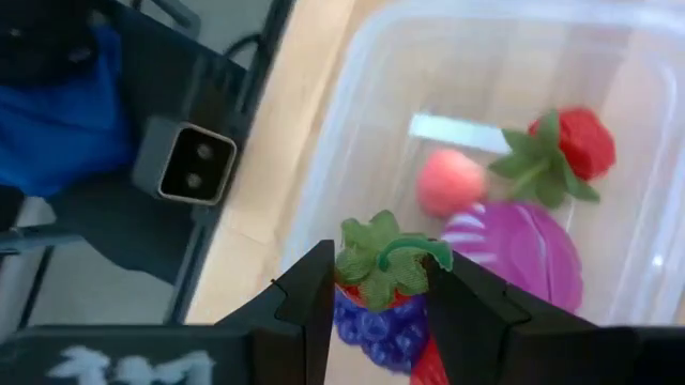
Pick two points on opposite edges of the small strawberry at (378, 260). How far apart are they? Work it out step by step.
Actual span ≈ 2.7 cm
Endpoints: (344, 241), (427, 288)
Span in the image = √((427 - 344)² + (288 - 241)²) = 95 px
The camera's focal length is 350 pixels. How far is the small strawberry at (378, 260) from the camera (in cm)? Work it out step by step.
Distance = focal length · actual span / span in the image = 350 · 2.7 / 95 = 9.9 cm
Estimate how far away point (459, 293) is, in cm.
7.6
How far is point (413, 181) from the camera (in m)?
0.18
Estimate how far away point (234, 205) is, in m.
0.23
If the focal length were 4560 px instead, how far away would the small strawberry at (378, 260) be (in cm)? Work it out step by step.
Distance = focal length · actual span / span in the image = 4560 · 2.7 / 95 = 129.6 cm
